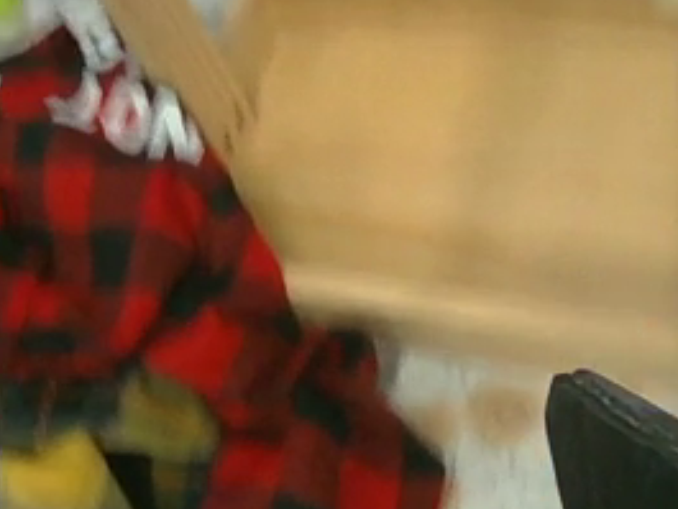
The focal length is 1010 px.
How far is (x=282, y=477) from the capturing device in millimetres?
477

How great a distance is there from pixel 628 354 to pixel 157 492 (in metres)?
0.248

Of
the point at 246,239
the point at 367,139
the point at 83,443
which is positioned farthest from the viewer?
the point at 367,139

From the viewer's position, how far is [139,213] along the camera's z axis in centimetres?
52.6

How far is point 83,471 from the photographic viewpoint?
48.0cm

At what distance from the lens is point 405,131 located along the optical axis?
0.629m

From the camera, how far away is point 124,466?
52.3 centimetres

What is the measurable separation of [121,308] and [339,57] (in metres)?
0.255

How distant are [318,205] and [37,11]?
355 mm

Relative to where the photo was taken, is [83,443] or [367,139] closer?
[83,443]

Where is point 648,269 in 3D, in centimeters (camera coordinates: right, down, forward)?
(16.2, 0.8, 53.7)

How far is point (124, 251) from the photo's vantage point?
0.522m

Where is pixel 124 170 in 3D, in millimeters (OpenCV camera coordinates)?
(-118, -46, 543)

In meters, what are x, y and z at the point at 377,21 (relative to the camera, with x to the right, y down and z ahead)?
(0.024, -0.154, 0.667)

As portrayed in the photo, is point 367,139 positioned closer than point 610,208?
No

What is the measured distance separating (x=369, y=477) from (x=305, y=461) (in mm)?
44

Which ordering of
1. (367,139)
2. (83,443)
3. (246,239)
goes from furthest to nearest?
1. (367,139)
2. (246,239)
3. (83,443)

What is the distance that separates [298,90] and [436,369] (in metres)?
0.228

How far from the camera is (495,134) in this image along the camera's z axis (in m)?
0.608

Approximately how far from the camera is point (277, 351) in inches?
20.56

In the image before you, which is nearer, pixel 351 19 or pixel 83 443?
pixel 83 443

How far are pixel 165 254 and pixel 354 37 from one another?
9.35 inches

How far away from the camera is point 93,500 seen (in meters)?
0.474
